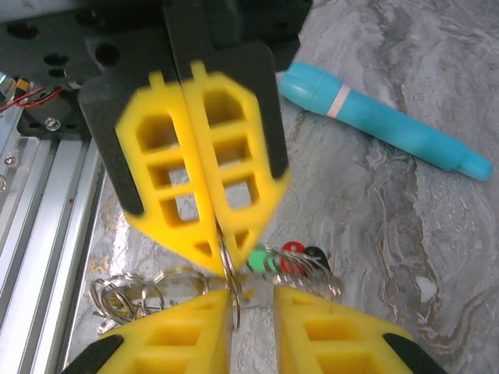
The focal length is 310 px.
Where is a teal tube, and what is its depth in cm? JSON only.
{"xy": [307, 85], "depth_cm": 31.8}
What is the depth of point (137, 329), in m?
0.068
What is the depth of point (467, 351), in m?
0.243
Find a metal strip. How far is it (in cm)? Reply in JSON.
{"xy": [25, 315], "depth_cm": 23.1}
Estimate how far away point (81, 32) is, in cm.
7.8
